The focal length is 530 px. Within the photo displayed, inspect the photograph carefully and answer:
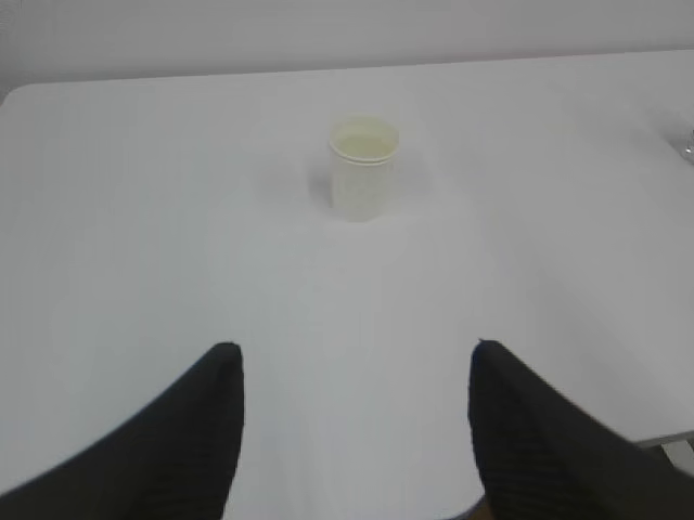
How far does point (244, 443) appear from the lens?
0.368 metres

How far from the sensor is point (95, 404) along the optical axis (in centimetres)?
38.5

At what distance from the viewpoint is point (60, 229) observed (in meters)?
0.507

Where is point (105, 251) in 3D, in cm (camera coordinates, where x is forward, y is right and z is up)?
(48.9, -22.0, -0.9)

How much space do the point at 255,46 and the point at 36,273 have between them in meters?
0.422

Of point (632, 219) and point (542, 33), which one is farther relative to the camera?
point (542, 33)

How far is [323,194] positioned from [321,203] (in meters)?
0.014

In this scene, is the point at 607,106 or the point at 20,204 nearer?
the point at 20,204

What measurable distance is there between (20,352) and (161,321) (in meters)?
0.104

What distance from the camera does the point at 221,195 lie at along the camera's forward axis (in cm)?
55.0

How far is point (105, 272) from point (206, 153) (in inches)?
7.39

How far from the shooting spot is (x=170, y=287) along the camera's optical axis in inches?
18.21

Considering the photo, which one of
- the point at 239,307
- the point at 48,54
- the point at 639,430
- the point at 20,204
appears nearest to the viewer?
the point at 639,430

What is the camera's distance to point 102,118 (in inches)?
25.22

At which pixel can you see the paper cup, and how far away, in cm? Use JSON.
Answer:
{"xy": [363, 167], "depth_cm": 47.4}

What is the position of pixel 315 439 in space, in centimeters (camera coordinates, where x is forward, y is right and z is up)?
(37.2, -2.2, -13.7)

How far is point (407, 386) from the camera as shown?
0.404 metres

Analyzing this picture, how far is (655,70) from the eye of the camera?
2.534 feet
